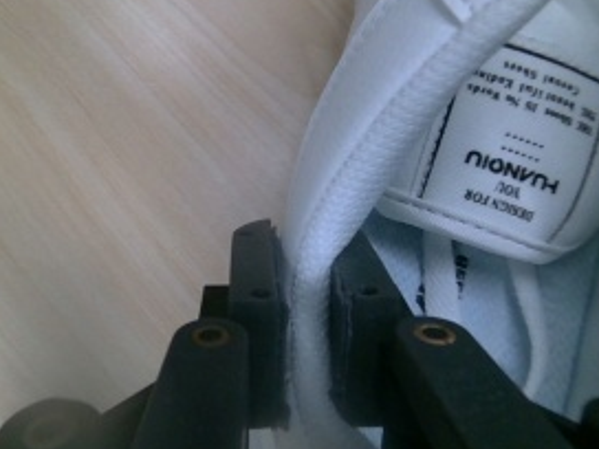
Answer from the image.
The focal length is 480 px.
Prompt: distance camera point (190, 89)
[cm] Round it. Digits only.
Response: 19

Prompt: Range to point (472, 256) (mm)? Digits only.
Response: 173

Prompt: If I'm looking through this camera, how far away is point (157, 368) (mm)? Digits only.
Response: 173

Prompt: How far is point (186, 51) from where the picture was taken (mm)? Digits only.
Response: 192

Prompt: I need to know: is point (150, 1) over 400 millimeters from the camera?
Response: No

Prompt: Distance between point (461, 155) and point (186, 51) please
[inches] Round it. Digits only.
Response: 5

